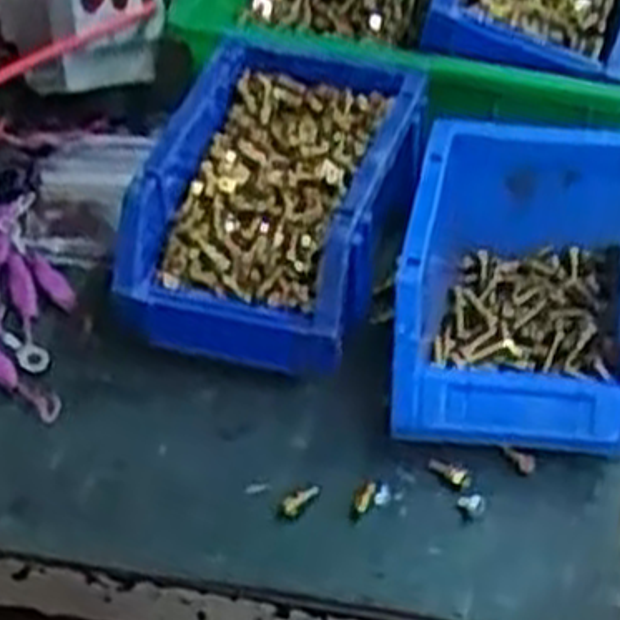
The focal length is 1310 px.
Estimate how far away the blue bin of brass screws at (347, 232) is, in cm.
61.8
